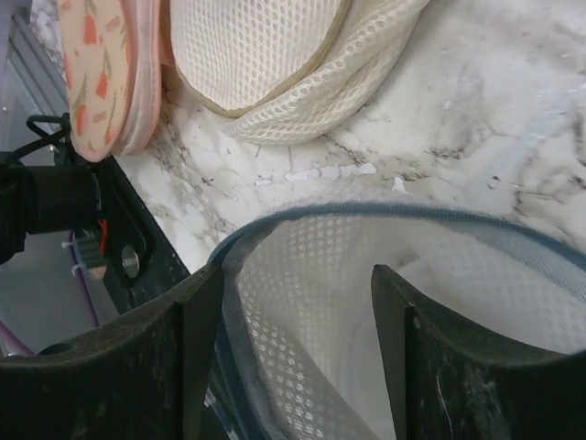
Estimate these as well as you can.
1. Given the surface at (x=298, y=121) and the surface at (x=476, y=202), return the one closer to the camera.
The surface at (x=476, y=202)
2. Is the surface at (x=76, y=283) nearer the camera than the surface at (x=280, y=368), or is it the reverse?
The surface at (x=280, y=368)
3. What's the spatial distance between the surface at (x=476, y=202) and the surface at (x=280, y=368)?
6.6 inches
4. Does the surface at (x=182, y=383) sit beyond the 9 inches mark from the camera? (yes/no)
No
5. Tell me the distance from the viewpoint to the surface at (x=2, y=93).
22.4 inches
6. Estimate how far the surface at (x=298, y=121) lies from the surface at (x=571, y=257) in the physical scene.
5.4 inches
